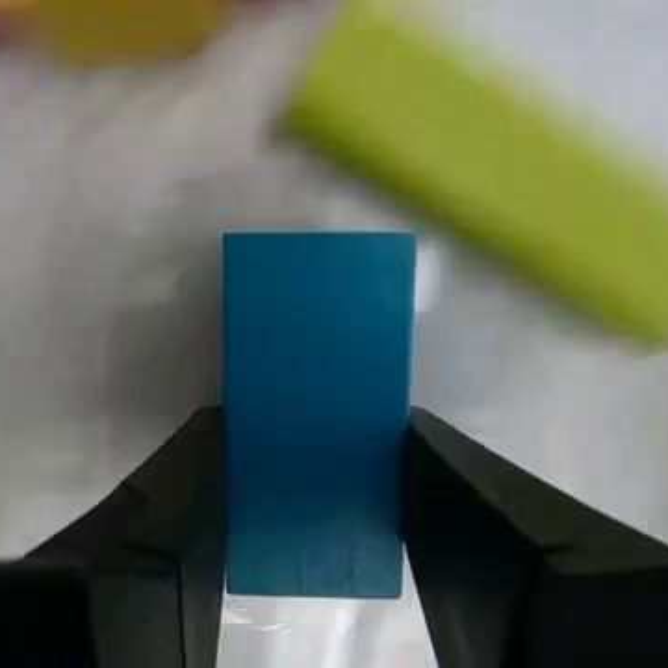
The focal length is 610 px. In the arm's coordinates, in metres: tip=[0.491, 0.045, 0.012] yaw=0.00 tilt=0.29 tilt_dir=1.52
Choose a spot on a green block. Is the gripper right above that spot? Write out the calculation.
Green block: at (405, 108)
Spot straight below the gripper: (304, 437)
Offset right in the picture ≈ 0.014 m
Offset up in the picture ≈ 0.055 m
Picture right, in the arm's axes = (cos(yaw), sin(yaw)) = (cos(0.00), sin(0.00)) = (1.000, 0.000)
Picture up, in the arm's axes = (-sin(yaw), cos(yaw)) = (0.000, 1.000)
Move = offset right × picture right + offset up × picture up = 0.014 × (1.000, 0.000) + 0.055 × (0.000, 1.000) = (0.014, 0.055) m
Goal = tip + move = (0.491, 0.045) + (0.014, 0.055) = (0.505, 0.100) m
Length of the move = √(0.014² + 0.055²) = 0.057 m
Lined up (within 0.02 m)? 0.057 ≥ 0.02, so no
